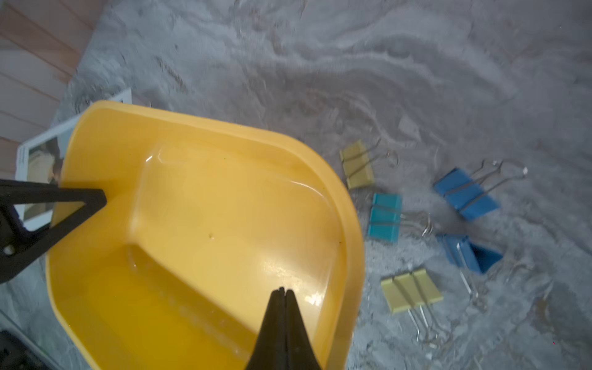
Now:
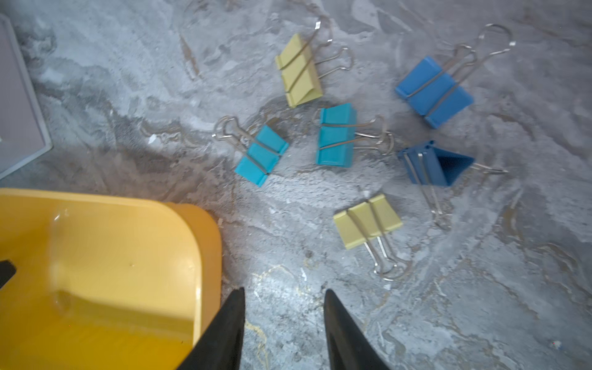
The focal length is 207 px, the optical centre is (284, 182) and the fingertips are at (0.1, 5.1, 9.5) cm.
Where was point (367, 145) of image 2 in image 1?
[410, 225]
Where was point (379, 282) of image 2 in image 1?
[421, 350]
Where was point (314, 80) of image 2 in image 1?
[370, 175]
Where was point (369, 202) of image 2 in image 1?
[413, 274]
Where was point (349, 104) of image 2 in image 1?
[398, 196]
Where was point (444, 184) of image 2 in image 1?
[478, 271]
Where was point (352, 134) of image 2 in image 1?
[399, 217]
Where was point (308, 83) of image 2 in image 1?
[365, 176]
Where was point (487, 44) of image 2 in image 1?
[506, 170]
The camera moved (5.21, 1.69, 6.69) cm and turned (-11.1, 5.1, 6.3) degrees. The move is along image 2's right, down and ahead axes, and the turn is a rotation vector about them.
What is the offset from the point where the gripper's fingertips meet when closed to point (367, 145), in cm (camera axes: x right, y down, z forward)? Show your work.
Match in image 1: (410, 225)
Lens distortion: small, but non-square pixels can throw off triangulation
Estimated depth ≈ 20.2 cm
Right of the camera ≈ 8.1 cm
Down from the camera ≈ -3.4 cm
From the fingertips = (right, down, depth) − fingertips = (8.1, -3.4, 20.2) − (0.1, 5.1, 9.5) = (8.0, -8.5, 10.7) cm
Is that point where the fingertips would close? no
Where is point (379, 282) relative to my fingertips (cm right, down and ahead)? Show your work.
Match in image 1: (421, 350)
Lens distortion: small
With the camera's turn undone = (421, 350) rotated by (11.1, -5.1, -6.3) degrees = (395, 274)
Disparity in x = 395 − 379 = 16 px
Pixels from centre = 395 − 284 = 111 px
Depth = (focal length × move right − pixels from centre × move ahead) / disparity = (207 × 5.21 − 111 × 6.69) / 16 = (1078.47 − 742.59) / 16 = 335.88 / 16 = 21.0 cm
Right of the camera ≈ 9.7 cm
Down from the camera ≈ 9.5 cm
From the fingertips = (right, down, depth) − fingertips = (9.7, 9.5, 21.0) − (0.1, 5.1, 9.5) = (9.6, 4.4, 11.5) cm
Is that point where the fingertips would close? no
